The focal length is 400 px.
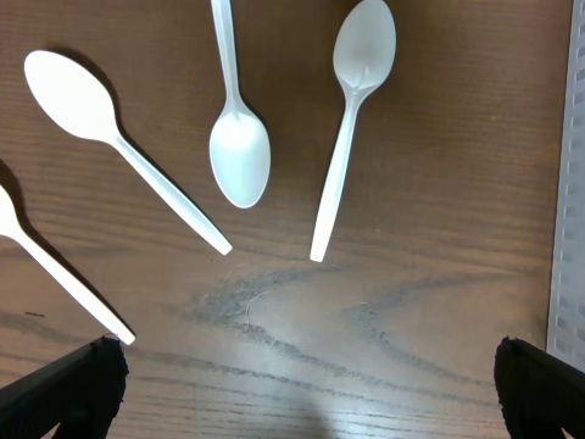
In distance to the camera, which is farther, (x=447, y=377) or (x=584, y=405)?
(x=447, y=377)

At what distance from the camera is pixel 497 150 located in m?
0.245

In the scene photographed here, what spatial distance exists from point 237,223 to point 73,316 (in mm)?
127

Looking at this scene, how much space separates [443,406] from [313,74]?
9.12 inches

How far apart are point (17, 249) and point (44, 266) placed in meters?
0.022

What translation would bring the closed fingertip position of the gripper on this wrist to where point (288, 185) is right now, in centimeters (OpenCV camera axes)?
(-0.5, -5.5, 15.9)

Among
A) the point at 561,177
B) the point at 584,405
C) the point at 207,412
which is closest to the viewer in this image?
the point at 584,405

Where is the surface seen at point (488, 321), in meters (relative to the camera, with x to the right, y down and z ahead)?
(0.127, 0.066, 0.252)

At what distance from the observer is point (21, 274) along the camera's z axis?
0.268 meters

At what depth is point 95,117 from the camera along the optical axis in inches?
9.96

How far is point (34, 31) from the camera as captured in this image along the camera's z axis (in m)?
0.257

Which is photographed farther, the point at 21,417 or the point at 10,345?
the point at 10,345

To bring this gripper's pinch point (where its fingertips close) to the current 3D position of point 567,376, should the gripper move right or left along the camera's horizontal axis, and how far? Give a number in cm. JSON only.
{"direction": "right", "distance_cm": 4.8}

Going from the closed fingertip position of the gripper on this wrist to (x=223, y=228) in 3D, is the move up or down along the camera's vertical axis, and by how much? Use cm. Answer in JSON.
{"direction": "up", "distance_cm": 2.8}

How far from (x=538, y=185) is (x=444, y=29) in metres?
0.115

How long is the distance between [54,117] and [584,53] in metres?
0.323

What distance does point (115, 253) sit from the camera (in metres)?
0.263

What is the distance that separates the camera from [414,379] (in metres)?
0.257

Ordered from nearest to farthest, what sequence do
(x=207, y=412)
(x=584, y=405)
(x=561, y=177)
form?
1. (x=584, y=405)
2. (x=561, y=177)
3. (x=207, y=412)

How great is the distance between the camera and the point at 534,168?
24.4 centimetres

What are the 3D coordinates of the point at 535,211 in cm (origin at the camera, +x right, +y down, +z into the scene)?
(15.5, -0.5, 24.6)

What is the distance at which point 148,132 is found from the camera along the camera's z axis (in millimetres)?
257

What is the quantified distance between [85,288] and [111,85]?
13.3 cm

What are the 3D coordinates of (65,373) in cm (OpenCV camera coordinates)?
(-4.3, 2.9, 7.5)

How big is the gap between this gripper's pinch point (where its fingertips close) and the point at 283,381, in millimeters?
182

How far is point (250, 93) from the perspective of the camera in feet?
0.826
